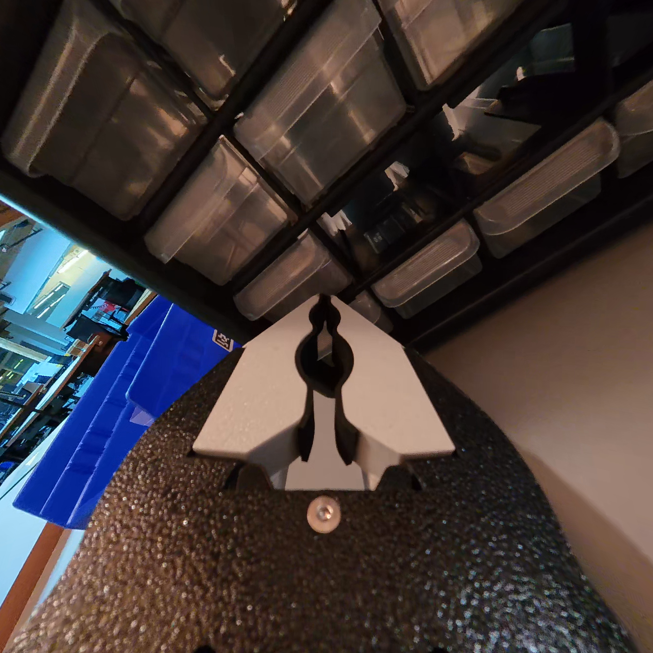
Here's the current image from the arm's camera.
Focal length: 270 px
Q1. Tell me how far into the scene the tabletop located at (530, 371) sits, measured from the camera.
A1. 13.2 cm

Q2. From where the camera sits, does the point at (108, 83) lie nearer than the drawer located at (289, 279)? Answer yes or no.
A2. yes

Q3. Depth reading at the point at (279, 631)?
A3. 3.8 cm

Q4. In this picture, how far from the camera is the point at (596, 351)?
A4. 11.9 cm

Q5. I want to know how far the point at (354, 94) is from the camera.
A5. 9.7 cm

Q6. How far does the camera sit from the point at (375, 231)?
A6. 15.4 cm

